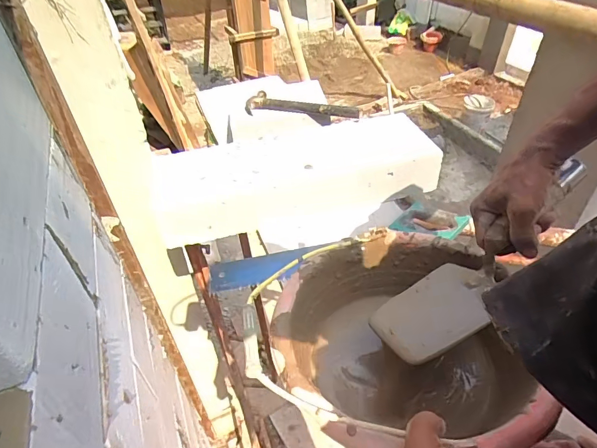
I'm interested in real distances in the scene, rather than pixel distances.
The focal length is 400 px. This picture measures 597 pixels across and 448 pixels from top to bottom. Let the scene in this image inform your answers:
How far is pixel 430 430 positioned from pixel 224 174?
585mm

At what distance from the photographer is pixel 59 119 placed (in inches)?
29.20

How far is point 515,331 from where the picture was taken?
0.282 m

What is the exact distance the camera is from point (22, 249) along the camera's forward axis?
46.9cm

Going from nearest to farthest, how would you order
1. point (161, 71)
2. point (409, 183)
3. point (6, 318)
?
point (6, 318) → point (409, 183) → point (161, 71)

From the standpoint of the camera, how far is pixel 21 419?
1.222 ft

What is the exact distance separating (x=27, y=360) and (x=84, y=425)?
14.4 centimetres

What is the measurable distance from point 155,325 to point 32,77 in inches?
28.85

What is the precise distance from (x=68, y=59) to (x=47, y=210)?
0.319 meters

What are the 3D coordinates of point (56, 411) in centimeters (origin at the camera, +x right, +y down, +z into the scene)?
(-25.6, 19.8, 43.0)

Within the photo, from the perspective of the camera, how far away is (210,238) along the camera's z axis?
793mm

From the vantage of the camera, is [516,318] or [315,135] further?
[315,135]

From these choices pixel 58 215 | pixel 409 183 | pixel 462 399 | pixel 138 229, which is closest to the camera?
pixel 462 399

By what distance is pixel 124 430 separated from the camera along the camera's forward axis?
63.2cm

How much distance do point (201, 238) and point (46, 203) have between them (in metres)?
0.271

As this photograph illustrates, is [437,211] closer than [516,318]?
No

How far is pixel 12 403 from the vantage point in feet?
1.261

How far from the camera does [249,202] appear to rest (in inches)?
30.27

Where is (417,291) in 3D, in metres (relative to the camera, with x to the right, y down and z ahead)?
(0.136, 0.077, 0.453)

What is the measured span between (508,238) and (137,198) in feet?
2.888

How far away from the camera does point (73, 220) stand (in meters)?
0.698

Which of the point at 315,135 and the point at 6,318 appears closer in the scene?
the point at 6,318

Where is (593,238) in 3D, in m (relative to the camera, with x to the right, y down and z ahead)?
(0.182, 0.009, 0.243)
